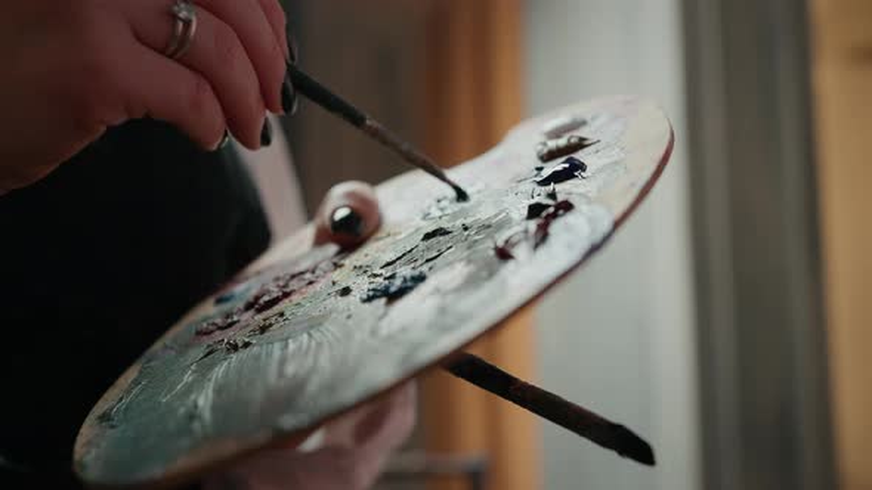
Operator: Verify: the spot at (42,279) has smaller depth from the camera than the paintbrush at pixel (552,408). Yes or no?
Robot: no
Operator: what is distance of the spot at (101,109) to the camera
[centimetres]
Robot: 41.3 centimetres
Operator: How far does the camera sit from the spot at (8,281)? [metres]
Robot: 0.609 metres
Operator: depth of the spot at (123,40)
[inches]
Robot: 16.1 inches
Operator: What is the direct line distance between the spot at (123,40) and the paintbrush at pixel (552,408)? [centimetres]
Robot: 25.3 centimetres
